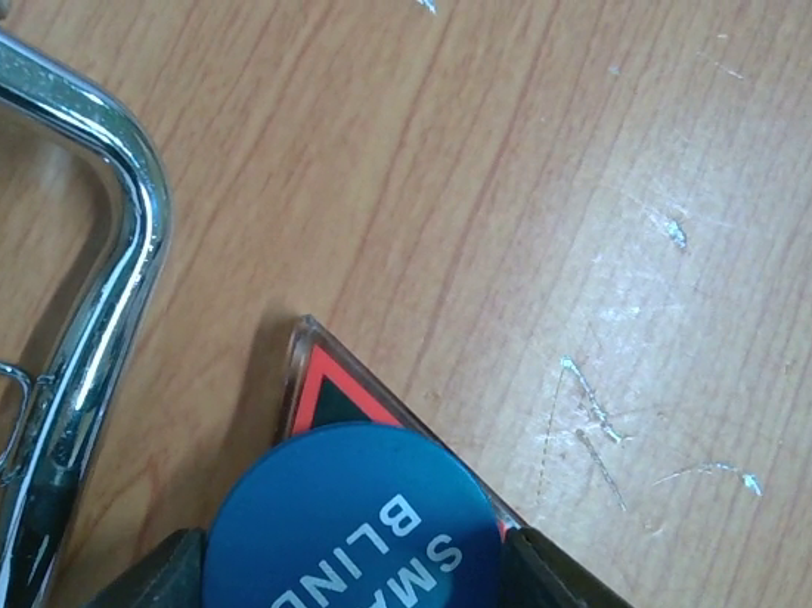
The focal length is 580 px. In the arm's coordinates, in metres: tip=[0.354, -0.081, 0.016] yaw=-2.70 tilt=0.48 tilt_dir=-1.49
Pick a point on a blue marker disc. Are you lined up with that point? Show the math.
Blue marker disc: at (350, 568)
Going straight down, the gripper lands at: (353, 567)
Error right in the picture: about -0.003 m
Error up in the picture: about 0.004 m
Picture right, in the arm's axes = (cos(yaw), sin(yaw)) = (cos(-2.70), sin(-2.70)) = (-0.904, -0.427)
Picture up, in the arm's axes = (-sin(yaw), cos(yaw)) = (0.427, -0.904)
Move = error right * picture right + error up * picture up = -0.003 * (-0.904, -0.427) + 0.004 * (0.427, -0.904) = (0.004, -0.002) m
Target = tip + move = (0.354, -0.081) + (0.004, -0.002) = (0.358, -0.083) m
Length of the move = sqrt(0.004^2 + (-0.002)^2) = 0.004 m
Lined up (within 0.02 m)? 0.004 < 0.02, so yes
